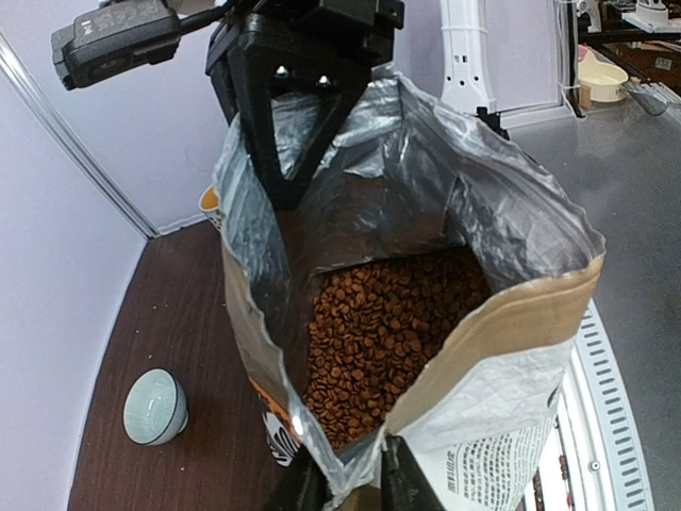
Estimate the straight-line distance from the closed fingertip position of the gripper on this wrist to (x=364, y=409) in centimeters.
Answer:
16.7

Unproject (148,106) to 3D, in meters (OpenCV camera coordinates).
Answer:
(-0.402, -0.317, 0.589)

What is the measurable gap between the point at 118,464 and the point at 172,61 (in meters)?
0.695

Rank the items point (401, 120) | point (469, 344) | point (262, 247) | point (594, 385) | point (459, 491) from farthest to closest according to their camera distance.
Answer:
point (594, 385)
point (401, 120)
point (262, 247)
point (459, 491)
point (469, 344)

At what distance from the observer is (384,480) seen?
0.074m

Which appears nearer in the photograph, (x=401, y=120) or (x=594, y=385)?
(x=401, y=120)

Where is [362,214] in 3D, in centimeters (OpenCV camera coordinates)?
(0.8, -3.4, 23.2)

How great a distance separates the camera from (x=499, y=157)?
0.403 ft

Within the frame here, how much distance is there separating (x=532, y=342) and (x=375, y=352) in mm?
168

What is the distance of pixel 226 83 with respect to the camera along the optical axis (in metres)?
0.149

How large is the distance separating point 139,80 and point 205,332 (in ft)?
1.619

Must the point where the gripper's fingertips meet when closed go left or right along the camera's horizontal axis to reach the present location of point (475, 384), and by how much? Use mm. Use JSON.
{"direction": "right", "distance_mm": 37}

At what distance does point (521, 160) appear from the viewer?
0.116 metres

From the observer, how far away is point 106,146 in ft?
2.118

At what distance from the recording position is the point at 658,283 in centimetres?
32.3

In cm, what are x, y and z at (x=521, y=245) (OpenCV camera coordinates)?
(6.2, -0.8, 12.0)

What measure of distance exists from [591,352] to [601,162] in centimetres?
32.8

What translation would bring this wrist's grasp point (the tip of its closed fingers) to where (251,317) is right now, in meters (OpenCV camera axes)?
(-0.028, -0.039, 0.002)

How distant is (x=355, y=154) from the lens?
192mm

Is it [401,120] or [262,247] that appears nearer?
[262,247]

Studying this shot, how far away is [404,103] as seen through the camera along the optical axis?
16.6 cm

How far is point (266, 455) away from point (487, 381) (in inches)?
14.32

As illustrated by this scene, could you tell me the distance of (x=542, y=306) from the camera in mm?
86

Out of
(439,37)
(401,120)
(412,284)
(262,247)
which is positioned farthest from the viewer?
(439,37)

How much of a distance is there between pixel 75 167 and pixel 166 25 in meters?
0.778

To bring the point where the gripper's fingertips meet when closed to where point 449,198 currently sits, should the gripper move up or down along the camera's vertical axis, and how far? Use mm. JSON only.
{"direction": "up", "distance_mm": 86}

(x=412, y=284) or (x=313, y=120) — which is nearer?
(x=313, y=120)
